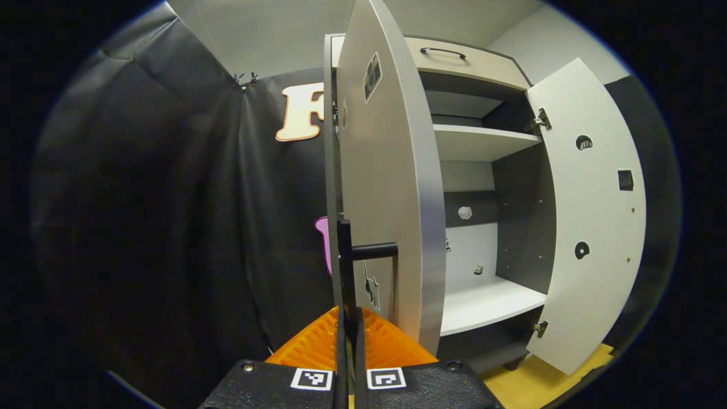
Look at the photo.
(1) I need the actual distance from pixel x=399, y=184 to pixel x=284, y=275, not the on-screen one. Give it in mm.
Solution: The estimated distance from pixel x=284, y=275 to pixel x=399, y=184 is 721 millimeters.
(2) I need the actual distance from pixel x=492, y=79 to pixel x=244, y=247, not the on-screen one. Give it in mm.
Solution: The estimated distance from pixel x=244, y=247 to pixel x=492, y=79 is 916 millimeters.
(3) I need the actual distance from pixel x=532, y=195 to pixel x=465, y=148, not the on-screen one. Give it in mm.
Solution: The estimated distance from pixel x=465, y=148 to pixel x=532, y=195 is 215 millimeters.
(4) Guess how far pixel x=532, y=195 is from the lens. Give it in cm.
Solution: Relative to the camera, pixel x=532, y=195 sits at a depth of 42.0 centimeters.
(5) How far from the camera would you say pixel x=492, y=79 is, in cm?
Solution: Seen from the camera, pixel x=492, y=79 lies at a depth of 31.9 centimeters.
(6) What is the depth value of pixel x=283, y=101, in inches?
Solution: The z-distance from the camera to pixel x=283, y=101 is 28.5 inches.
